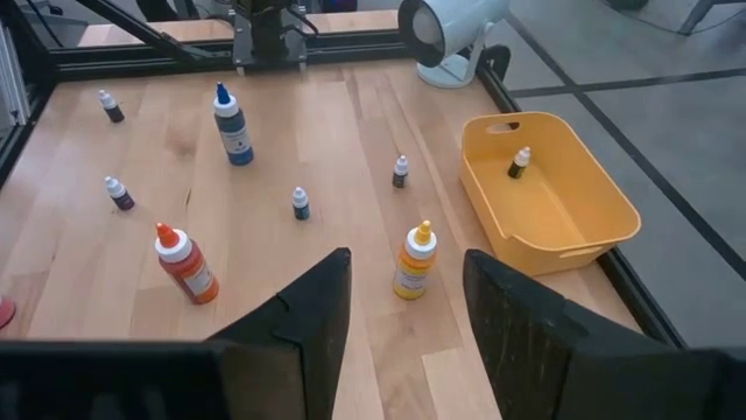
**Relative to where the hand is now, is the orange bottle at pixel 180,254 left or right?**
left

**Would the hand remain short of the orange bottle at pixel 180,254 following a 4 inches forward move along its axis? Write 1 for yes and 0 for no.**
1

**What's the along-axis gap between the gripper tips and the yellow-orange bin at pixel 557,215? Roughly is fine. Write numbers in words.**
fourteen inches

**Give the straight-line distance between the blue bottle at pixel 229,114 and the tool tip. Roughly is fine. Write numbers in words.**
sixteen inches

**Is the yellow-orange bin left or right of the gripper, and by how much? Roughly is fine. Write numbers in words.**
nine inches to the right

